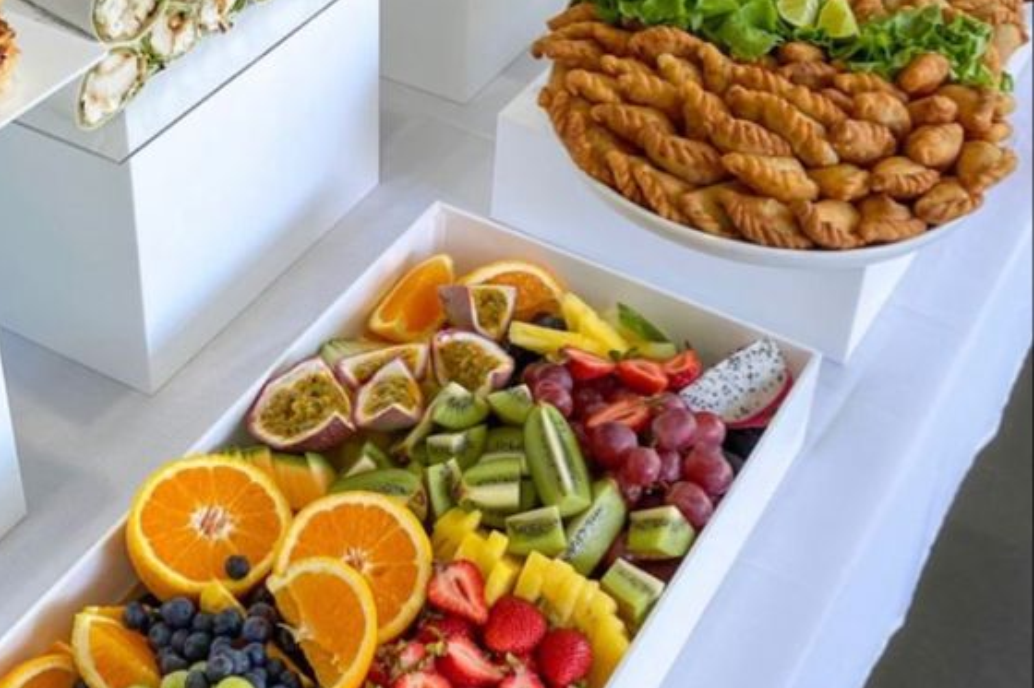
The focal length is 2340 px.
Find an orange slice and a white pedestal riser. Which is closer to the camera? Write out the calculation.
Orange slice: pixel (204, 524), depth: about 124.4 cm
White pedestal riser: pixel (187, 205), depth: about 139.4 cm
Comparison: 124.4 < 139.4
Closer: orange slice
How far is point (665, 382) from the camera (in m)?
1.32
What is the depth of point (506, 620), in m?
1.20
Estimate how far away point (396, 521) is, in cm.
123.2
